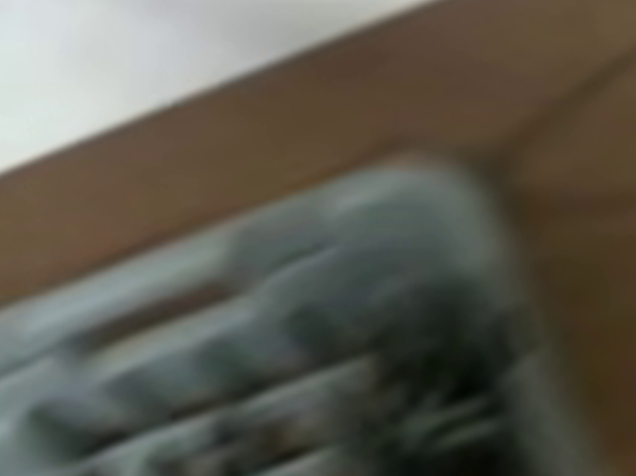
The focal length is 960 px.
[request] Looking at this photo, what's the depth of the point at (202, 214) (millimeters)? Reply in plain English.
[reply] From the viewpoint of this photo, the point at (202, 214) is 408 millimeters away.
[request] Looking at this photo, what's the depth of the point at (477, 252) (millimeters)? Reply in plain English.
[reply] From the viewpoint of this photo, the point at (477, 252) is 247 millimeters away.
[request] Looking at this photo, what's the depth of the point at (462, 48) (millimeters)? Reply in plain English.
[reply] From the viewpoint of this photo, the point at (462, 48) is 408 millimeters away.
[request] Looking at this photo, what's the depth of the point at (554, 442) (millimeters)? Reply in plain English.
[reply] From the viewpoint of this photo, the point at (554, 442) is 217 millimeters away.
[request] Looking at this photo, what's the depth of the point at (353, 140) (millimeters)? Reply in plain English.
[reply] From the viewpoint of this photo, the point at (353, 140) is 403 millimeters away.
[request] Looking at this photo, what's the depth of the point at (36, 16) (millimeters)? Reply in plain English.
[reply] From the viewpoint of this photo, the point at (36, 16) is 391 millimeters away.
